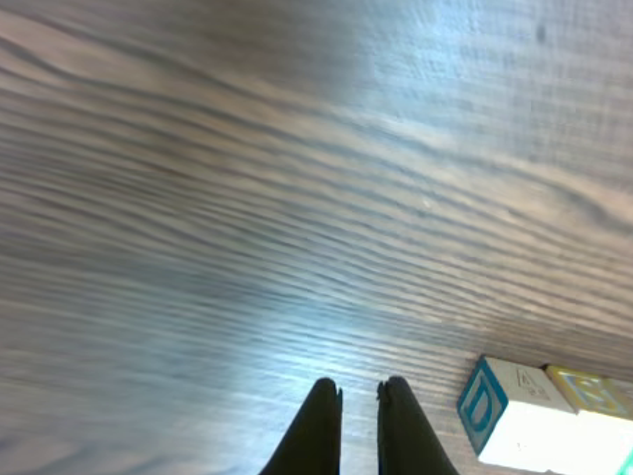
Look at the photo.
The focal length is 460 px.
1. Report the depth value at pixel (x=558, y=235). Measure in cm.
16.9
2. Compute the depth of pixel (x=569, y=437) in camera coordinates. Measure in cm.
16.7
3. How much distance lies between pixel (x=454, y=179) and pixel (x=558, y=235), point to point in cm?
4.9
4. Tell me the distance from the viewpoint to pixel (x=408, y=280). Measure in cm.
17.5
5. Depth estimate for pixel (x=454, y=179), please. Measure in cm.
16.0
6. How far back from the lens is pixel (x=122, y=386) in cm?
19.0
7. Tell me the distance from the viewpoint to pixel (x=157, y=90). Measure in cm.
14.9
